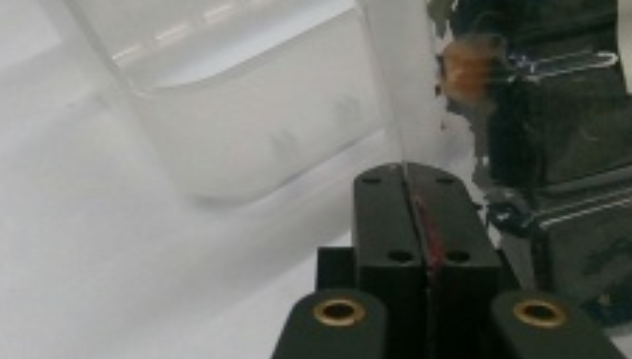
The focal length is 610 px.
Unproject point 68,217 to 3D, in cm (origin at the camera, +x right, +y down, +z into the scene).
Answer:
(-8.5, 1.3, 21.4)

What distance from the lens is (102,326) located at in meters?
0.18

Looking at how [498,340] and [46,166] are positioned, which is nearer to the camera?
[498,340]

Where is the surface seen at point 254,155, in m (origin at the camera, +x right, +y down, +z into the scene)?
(-0.019, -0.007, 0.190)

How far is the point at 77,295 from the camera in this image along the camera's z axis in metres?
0.19

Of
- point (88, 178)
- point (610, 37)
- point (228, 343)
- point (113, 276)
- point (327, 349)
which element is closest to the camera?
point (327, 349)

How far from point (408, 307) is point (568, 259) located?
41mm

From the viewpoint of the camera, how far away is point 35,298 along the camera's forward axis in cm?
18.9

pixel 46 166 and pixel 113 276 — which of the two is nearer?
pixel 113 276

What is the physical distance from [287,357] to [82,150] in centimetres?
20.3

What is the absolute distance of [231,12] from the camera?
30.2 cm

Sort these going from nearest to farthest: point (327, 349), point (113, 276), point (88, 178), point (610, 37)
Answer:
point (327, 349), point (610, 37), point (113, 276), point (88, 178)

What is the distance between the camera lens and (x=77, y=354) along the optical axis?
0.561 ft

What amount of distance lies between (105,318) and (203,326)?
0.102 feet

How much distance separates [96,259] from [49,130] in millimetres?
86

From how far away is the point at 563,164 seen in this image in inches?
3.85

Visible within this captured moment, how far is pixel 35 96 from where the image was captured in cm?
28.0

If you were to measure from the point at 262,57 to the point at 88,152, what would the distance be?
0.11 meters

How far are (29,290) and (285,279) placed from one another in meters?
0.08

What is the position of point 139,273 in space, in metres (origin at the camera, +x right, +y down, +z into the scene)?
(-0.054, 0.029, 0.189)

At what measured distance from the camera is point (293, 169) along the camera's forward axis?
0.20m

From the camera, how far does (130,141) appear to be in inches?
9.50

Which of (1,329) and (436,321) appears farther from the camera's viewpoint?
(1,329)
